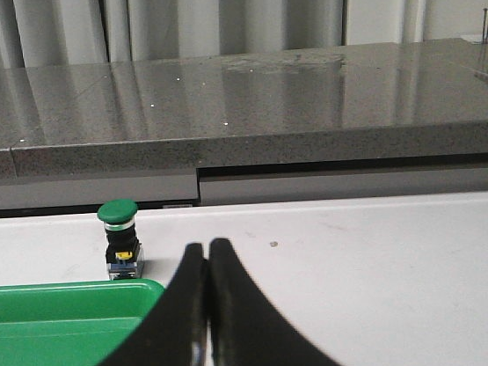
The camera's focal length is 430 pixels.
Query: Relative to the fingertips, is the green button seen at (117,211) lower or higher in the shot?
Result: higher
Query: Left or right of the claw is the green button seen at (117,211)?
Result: left
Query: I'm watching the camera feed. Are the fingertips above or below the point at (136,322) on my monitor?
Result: above
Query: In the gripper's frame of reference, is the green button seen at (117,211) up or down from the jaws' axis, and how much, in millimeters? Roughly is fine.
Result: down 123
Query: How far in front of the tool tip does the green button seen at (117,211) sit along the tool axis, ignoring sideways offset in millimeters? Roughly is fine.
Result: 268
